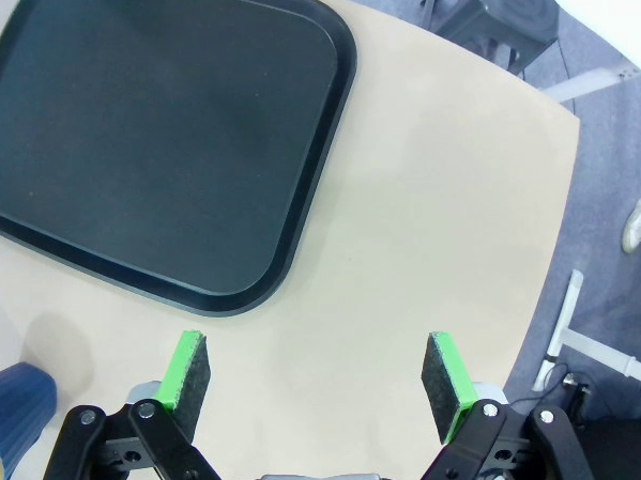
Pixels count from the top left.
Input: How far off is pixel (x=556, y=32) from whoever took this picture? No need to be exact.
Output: About 81 cm.
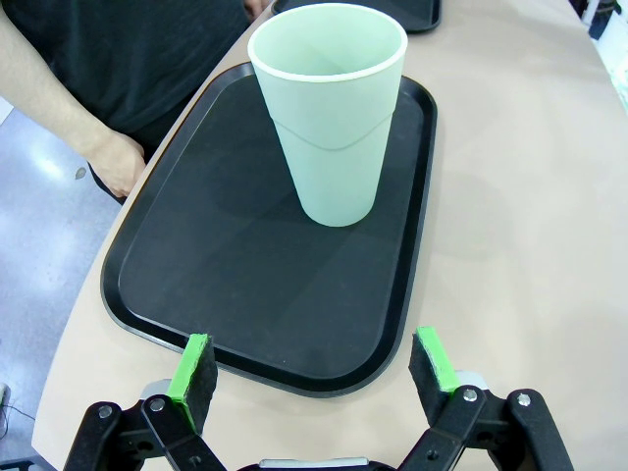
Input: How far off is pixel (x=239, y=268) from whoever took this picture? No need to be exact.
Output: About 29 cm.
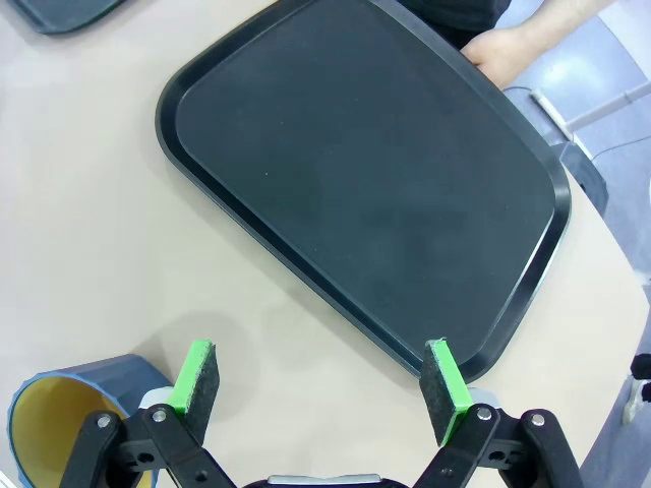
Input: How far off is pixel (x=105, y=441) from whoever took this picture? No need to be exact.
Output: About 7 cm.
